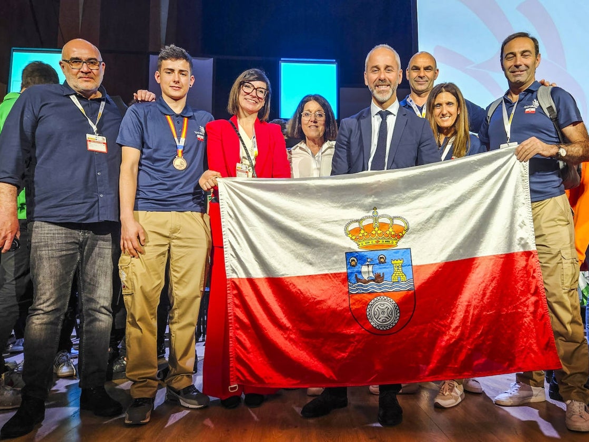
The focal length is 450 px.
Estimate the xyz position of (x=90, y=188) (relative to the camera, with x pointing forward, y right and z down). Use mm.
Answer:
(2289, -1042, -168)

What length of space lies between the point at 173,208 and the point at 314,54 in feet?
15.2

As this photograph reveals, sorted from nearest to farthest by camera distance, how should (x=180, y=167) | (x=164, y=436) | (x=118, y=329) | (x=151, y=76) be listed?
(x=164, y=436)
(x=180, y=167)
(x=118, y=329)
(x=151, y=76)

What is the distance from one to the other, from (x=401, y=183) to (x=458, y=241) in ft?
1.27

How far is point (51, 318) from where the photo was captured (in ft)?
7.06

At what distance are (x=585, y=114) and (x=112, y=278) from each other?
4.55 meters

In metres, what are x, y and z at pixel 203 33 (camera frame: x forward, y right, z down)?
(6.24, -1.27, -2.62)

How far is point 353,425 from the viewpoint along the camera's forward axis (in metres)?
2.04

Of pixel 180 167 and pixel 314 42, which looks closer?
pixel 180 167

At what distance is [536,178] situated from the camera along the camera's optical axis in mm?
2334

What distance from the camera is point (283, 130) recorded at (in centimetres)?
389

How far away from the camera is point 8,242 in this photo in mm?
2140

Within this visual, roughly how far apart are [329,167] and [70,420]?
210 centimetres

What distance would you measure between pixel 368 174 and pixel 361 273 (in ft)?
1.56

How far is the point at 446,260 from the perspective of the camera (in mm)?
2090

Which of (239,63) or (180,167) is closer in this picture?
(180,167)

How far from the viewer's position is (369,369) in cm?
203

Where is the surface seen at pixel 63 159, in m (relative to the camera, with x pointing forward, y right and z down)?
(2.27, -1.17, -0.31)

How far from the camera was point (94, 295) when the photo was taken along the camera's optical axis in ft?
7.49

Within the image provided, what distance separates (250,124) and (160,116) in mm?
500

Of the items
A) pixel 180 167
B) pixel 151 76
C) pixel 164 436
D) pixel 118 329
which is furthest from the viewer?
pixel 151 76

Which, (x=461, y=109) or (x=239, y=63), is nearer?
(x=461, y=109)

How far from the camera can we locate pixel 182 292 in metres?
2.36
